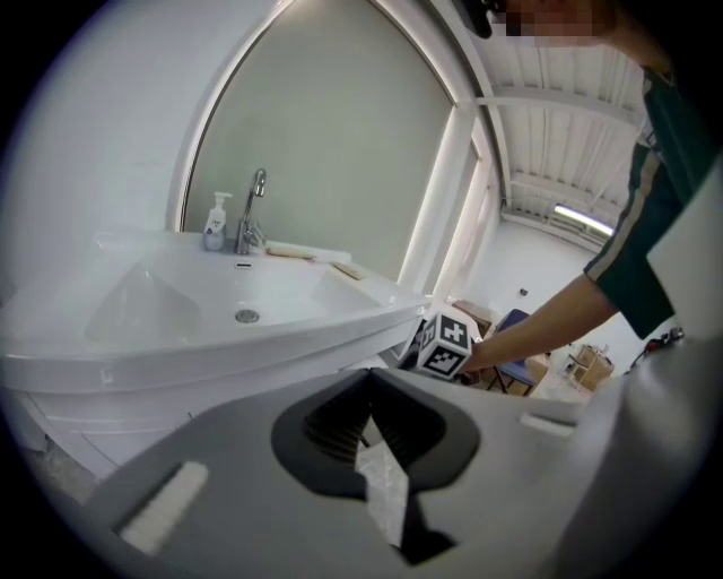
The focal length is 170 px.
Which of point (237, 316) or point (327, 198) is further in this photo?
point (327, 198)

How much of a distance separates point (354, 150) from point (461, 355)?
3.312 feet

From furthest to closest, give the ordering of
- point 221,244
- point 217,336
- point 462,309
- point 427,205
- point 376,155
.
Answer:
point 462,309 > point 427,205 > point 376,155 > point 221,244 > point 217,336

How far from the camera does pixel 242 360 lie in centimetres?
16.2

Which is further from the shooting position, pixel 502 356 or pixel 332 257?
pixel 332 257

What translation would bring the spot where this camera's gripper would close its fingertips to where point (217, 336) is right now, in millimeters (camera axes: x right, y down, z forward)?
(-161, -3, 32)

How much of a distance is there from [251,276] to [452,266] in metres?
2.29

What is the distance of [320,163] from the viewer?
0.69 meters

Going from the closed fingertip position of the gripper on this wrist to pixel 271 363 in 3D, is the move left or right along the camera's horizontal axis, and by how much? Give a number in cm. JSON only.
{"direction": "left", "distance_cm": 12.8}

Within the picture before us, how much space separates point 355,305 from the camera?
0.53 meters

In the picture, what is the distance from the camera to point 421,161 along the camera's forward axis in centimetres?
113.8

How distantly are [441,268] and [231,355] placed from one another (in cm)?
234.5

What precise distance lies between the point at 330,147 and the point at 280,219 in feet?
1.41

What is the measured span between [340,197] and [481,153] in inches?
89.86

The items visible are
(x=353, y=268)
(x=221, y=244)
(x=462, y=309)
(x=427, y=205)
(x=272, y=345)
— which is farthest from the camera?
(x=462, y=309)

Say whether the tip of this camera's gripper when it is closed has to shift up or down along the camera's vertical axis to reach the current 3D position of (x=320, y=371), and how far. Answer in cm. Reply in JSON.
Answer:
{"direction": "down", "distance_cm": 11.0}

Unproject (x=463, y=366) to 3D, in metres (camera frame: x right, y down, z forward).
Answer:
(0.181, 0.143, 0.268)

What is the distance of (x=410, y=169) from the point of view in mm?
1094

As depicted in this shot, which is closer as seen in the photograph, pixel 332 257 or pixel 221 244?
pixel 221 244

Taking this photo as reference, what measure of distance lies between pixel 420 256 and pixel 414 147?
87.7cm

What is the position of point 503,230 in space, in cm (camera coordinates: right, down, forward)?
(308.9, -129.8, 305.3)

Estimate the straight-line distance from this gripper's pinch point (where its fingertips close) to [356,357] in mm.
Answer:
297

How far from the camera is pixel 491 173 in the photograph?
6.270 feet

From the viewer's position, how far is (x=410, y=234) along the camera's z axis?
4.664ft

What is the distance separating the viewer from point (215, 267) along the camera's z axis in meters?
0.39

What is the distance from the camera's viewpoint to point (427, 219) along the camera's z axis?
138.3cm

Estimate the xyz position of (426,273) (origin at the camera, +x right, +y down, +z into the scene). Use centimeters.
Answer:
(59.0, -14.6, 155.1)
